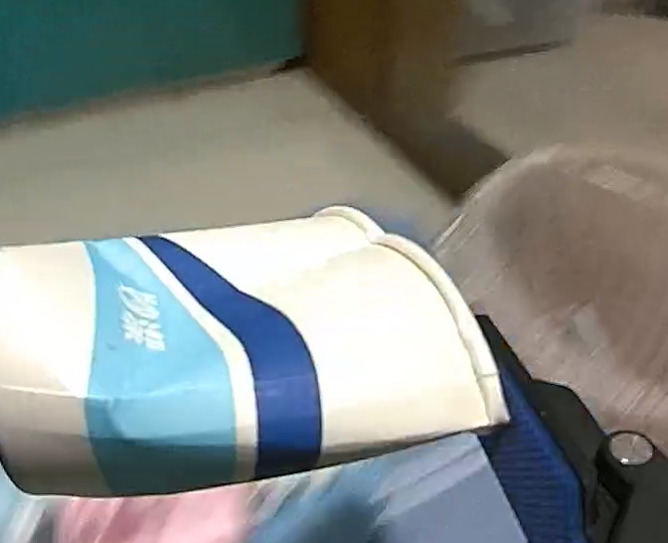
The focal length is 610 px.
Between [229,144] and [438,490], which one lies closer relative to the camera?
[438,490]

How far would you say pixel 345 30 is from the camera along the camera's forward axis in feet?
4.82

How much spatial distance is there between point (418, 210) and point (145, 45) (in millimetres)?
835

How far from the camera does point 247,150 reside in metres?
1.40

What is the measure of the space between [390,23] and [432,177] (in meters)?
0.36

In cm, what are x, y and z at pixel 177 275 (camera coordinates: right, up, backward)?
(-2.8, -0.1, -10.7)

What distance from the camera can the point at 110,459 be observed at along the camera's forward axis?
89 mm

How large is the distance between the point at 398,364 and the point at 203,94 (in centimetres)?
163.4

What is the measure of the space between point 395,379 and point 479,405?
0.02 m

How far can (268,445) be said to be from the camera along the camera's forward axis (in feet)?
0.31

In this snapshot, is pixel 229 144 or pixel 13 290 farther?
pixel 229 144

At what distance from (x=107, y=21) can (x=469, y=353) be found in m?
1.53

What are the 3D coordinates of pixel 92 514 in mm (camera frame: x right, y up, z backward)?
(-93, -103, -223)

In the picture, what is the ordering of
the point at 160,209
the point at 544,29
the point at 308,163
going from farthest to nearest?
the point at 308,163 > the point at 160,209 > the point at 544,29

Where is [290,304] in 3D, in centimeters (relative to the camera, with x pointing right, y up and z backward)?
(-0.7, -0.6, -10.6)

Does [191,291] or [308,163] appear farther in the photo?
[308,163]

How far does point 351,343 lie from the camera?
102 millimetres

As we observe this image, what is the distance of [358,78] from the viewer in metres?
1.49

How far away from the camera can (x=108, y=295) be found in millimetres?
99

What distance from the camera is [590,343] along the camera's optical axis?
0.53 metres

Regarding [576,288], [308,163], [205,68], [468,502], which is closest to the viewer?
[468,502]

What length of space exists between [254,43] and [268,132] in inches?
13.08

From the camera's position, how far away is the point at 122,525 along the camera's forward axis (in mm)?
229
